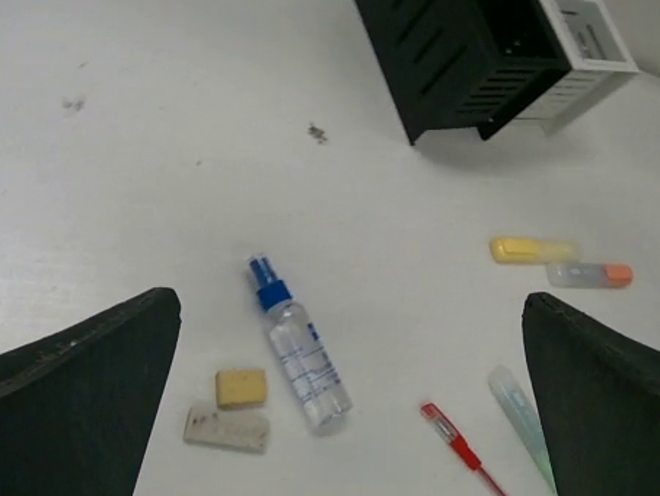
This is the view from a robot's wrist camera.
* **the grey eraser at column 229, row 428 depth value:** 38.3 cm
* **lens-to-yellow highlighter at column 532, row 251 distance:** 54.9 cm
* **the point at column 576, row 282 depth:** 56.9 cm
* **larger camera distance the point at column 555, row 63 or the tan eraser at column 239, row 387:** the point at column 555, row 63
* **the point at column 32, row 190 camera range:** 39.8 cm
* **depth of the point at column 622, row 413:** 8.8 cm
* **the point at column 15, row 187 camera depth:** 39.4 cm
